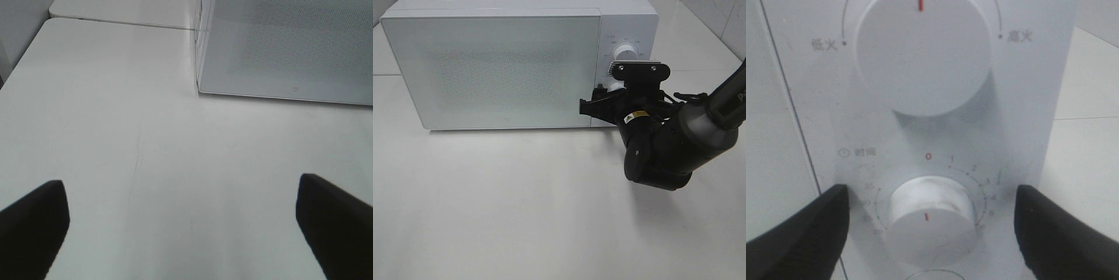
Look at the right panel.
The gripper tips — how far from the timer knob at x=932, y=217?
0.011 meters
